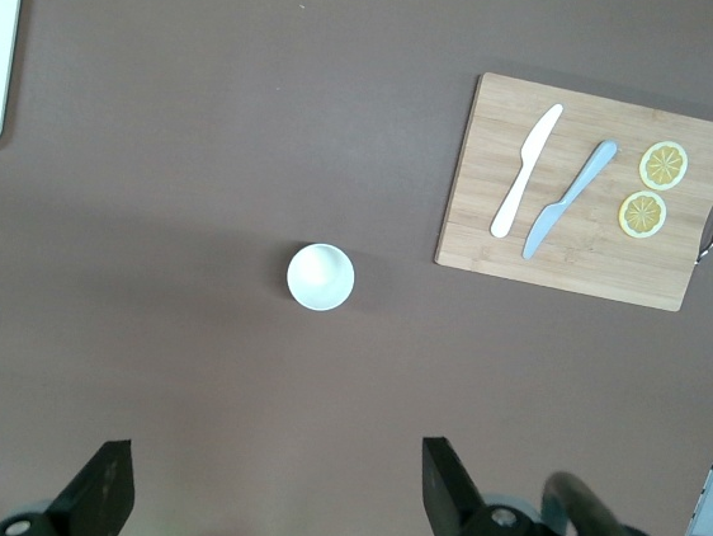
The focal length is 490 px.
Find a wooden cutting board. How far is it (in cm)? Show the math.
Pixel: (588, 255)
Edge pixels: (561, 289), (603, 98)
Size in pixels = sqrt((603 - 561)^2 + (289 - 98)^2) = 196 px
Physical size ≈ 24.1 cm
Distance = focal length * physical size / size in pixels = 490 * 24.1 / 196 = 60.2 cm
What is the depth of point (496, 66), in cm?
59.6
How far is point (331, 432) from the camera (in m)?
0.680
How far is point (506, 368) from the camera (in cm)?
66.5
